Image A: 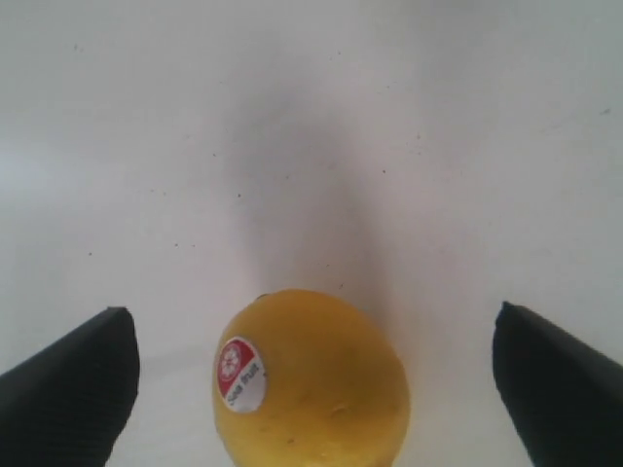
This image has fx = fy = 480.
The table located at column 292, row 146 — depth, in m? 0.195
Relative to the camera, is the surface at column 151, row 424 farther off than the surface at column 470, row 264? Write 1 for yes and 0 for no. 1
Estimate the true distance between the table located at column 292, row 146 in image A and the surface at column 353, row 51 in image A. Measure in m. 0.044
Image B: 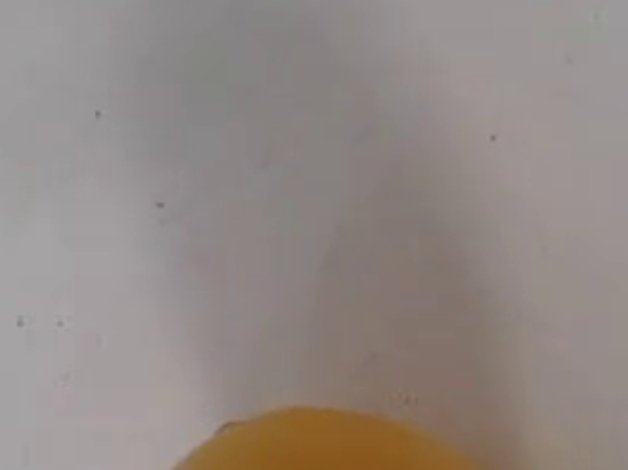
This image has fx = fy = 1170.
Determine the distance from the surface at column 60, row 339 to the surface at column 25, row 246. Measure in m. 0.021
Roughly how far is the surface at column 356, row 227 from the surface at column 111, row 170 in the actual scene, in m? 0.053
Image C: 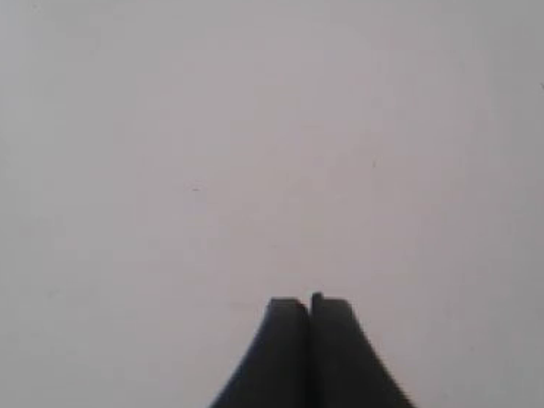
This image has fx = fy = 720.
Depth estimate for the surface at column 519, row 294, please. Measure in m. 0.294
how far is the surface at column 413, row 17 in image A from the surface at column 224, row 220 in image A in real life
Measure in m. 0.110
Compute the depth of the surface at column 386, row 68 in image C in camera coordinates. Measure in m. 0.408
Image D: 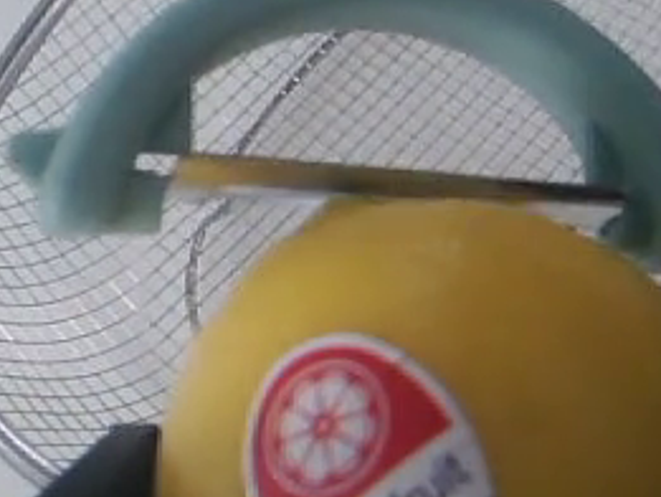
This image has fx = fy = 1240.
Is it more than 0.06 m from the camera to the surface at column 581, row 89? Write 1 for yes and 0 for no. 1
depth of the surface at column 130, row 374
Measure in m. 0.381
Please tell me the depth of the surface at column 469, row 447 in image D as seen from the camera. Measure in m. 0.095
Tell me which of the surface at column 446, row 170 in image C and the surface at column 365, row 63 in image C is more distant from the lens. surface at column 365, row 63 in image C
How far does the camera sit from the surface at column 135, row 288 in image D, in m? 0.397
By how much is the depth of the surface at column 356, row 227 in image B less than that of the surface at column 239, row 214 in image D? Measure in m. 0.205
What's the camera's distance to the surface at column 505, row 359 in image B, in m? 0.182
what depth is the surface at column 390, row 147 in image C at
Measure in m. 0.357
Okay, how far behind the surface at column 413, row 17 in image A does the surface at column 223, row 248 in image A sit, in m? 0.027
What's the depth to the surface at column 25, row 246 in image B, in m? 0.229
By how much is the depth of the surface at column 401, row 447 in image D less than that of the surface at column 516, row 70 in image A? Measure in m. 0.063
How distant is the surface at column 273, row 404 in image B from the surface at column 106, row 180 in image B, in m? 0.055
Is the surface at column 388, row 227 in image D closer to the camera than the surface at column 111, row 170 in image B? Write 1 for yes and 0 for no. 1
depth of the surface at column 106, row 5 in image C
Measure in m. 0.449
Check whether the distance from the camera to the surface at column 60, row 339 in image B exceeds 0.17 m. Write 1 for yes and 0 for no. 1
